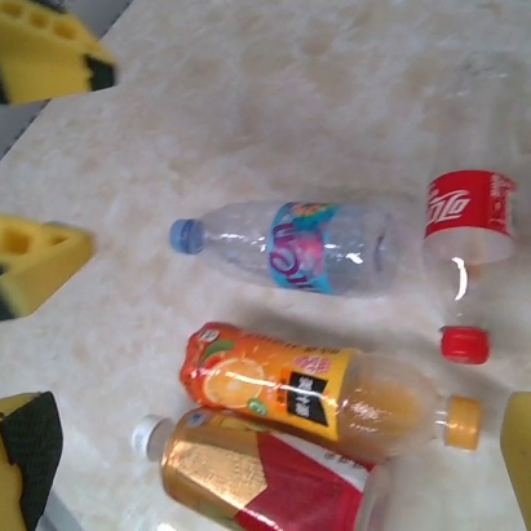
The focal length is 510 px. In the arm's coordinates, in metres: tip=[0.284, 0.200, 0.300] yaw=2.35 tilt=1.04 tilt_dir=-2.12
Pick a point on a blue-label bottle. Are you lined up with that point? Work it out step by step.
Blue-label bottle: at (310, 246)
Where the gripper would land if it went straight down: (446, 499)
Error right in the image ≈ -0.060 m
Error up in the image ≈ 0.159 m
Image right, in the arm's axes = (cos(yaw), sin(yaw)) = (cos(2.35), sin(2.35)) = (-0.703, 0.711)
Image up, in the arm's axes = (-sin(yaw), cos(yaw)) = (-0.711, -0.703)
Move = error right × image right + error up × image up = -0.060 × (-0.703, 0.711) + 0.159 × (-0.711, -0.703) = (-0.071, -0.154) m
New position = tip + move = (0.284, 0.200) + (-0.071, -0.154) = (0.213, 0.046) m
Length of the move = √((-0.071)² + (-0.154)²) = 0.170 m
Lined up (within 0.02 m)? 0.170 ≥ 0.02, so no
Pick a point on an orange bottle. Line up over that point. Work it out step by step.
Orange bottle: at (302, 389)
Where the gripper would land if it went straight down: (446, 499)
Error right in the image ≈ -0.073 m
Error up in the image ≈ 0.062 m
Image right, in the arm's axes = (cos(yaw), sin(yaw)) = (cos(2.35), sin(2.35)) = (-0.703, 0.711)
Image up, in the arm's axes = (-sin(yaw), cos(yaw)) = (-0.711, -0.703)
Move = error right × image right + error up × image up = -0.073 × (-0.703, 0.711) + 0.062 × (-0.711, -0.703) = (0.007, -0.095) m
New position = tip + move = (0.284, 0.200) + (0.007, -0.095) = (0.291, 0.105) m
Length of the move = √(0.007² + (-0.095)²) = 0.095 m
Lined up to begin with (within 0.02 m)? 0.095 ≥ 0.02, so no
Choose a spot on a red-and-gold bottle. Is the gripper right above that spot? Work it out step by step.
Red-and-gold bottle: at (252, 479)
Where the gripper would land if it went straight down: (446, 499)
Error right in the image ≈ -0.105 m
Error up in the image ≈ 0.010 m
Image right, in the arm's axes = (cos(yaw), sin(yaw)) = (cos(2.35), sin(2.35)) = (-0.703, 0.711)
Image up, in the arm's axes = (-sin(yaw), cos(yaw)) = (-0.711, -0.703)
Move = error right × image right + error up × image up = -0.105 × (-0.703, 0.711) + 0.010 × (-0.711, -0.703) = (0.067, -0.082) m
New position = tip + move = (0.284, 0.200) + (0.067, -0.082) = (0.351, 0.118) m
Length of the move = √(0.067² + (-0.082)²) = 0.106 m
Lined up (within 0.02 m)? 0.106 ≥ 0.02, so no
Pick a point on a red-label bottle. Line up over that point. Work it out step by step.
Red-label bottle: at (469, 221)
Where the gripper would land if it went straight down: (446, 499)
Error right in the image ≈ 0.049 m
Error up in the image ≈ 0.159 m
Image right, in the arm's axes = (cos(yaw), sin(yaw)) = (cos(2.35), sin(2.35)) = (-0.703, 0.711)
Image up, in the arm's axes = (-sin(yaw), cos(yaw)) = (-0.711, -0.703)
Move = error right × image right + error up × image up = 0.049 × (-0.703, 0.711) + 0.159 × (-0.711, -0.703) = (-0.147, -0.077) m
New position = tip + move = (0.284, 0.200) + (-0.147, -0.077) = (0.137, 0.123) m
Length of the move = √((-0.147)² + (-0.077)²) = 0.166 m
Lined up to begin with (within 0.02 m)? 0.166 ≥ 0.02, so no
